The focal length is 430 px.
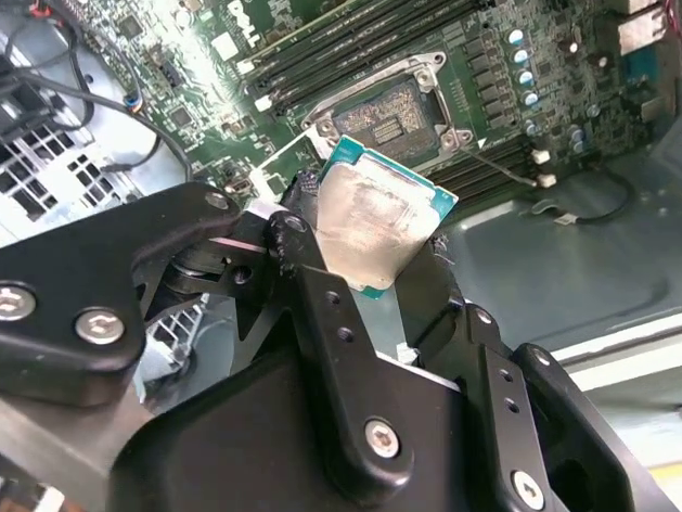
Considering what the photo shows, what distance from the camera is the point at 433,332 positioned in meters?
0.126

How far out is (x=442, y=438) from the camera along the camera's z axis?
77 millimetres

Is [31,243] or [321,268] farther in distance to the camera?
[321,268]

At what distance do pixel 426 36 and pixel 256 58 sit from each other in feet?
0.339

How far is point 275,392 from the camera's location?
6.9cm

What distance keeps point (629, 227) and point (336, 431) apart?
26.5cm

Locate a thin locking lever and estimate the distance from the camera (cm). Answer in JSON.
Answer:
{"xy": [502, 169], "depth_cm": 30.8}

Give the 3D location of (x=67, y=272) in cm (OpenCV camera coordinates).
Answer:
(-4.2, 0.3, 6.5)

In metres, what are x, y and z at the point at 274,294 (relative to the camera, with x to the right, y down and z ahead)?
(-0.015, 0.009, 0.098)

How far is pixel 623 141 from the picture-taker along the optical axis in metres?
0.298

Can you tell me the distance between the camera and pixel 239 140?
0.300m

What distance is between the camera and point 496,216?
12.88 inches

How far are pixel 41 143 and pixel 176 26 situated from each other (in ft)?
0.394

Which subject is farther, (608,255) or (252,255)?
(608,255)

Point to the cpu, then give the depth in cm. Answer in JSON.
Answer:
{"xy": [372, 225], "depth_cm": 14.6}

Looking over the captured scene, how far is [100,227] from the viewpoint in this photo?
0.252 feet

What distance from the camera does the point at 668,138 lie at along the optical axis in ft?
0.798

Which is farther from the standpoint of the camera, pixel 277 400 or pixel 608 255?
pixel 608 255

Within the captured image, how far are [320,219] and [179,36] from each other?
0.193 m
